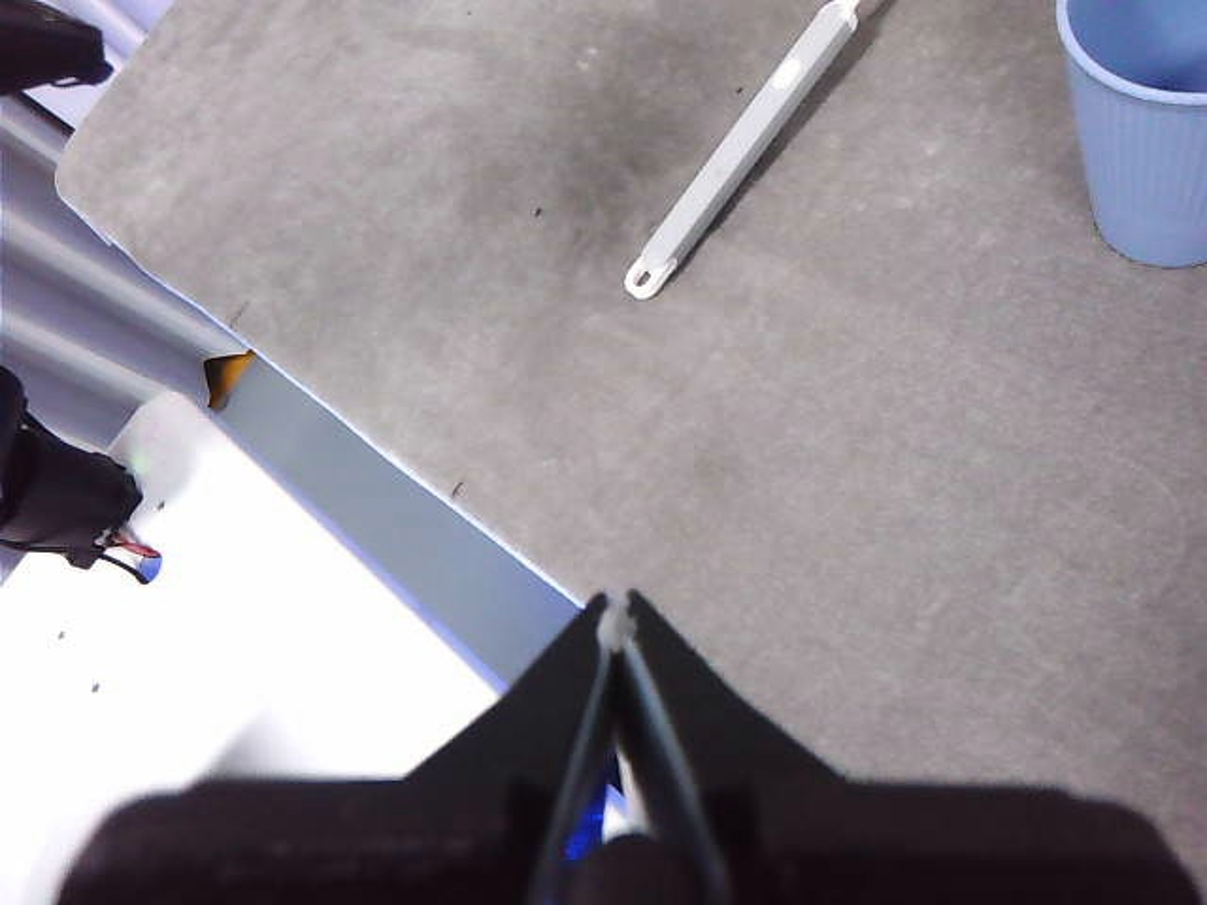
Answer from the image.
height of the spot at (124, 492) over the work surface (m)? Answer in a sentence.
It's 0.016 m up.
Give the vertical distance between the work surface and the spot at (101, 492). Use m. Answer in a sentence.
Its height is 0.031 m.
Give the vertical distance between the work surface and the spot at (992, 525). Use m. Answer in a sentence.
It's 0.000 m up.
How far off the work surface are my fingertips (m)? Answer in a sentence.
The tips are 0.205 m up.
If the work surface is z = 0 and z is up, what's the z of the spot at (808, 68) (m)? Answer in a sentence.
It's 0.023 m up.
